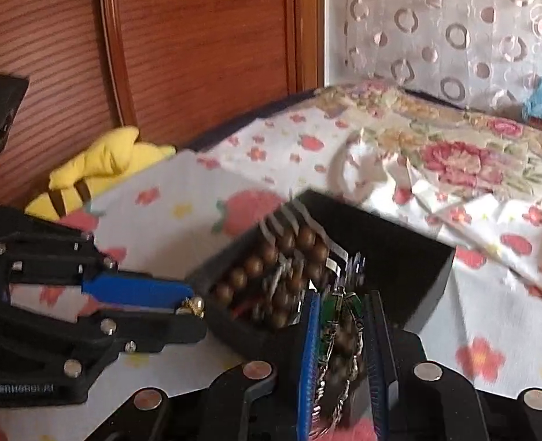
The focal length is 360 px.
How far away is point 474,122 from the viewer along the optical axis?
1.097m

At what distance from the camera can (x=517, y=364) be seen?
18.5 centimetres

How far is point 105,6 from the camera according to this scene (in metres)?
0.703

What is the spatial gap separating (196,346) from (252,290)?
6.0 centimetres

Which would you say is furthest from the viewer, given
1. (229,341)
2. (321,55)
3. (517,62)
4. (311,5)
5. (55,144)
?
(321,55)

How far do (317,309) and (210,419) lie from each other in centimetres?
5.3

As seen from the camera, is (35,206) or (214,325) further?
(35,206)

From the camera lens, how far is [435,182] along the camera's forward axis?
83.8 centimetres

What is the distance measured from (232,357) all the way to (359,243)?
0.410 feet

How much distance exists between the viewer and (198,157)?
1.584 ft

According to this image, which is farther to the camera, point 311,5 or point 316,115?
point 311,5

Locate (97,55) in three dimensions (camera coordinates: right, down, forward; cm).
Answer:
(-47.6, -41.8, 78.6)

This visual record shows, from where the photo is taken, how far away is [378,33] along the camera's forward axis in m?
1.869

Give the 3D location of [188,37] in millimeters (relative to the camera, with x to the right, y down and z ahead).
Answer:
(-265, -525, 934)

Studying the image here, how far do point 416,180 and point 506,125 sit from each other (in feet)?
1.896

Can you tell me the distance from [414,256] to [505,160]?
935mm

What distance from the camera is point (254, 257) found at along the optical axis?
242 millimetres

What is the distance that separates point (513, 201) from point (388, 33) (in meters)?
1.542

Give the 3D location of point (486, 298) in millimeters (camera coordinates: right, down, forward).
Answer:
(164, 62, 235)

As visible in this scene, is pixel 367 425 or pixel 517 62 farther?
pixel 517 62

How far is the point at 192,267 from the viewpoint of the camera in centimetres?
31.1

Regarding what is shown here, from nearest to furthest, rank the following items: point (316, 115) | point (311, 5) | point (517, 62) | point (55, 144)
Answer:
1. point (55, 144)
2. point (316, 115)
3. point (517, 62)
4. point (311, 5)

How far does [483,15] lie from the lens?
4.540ft
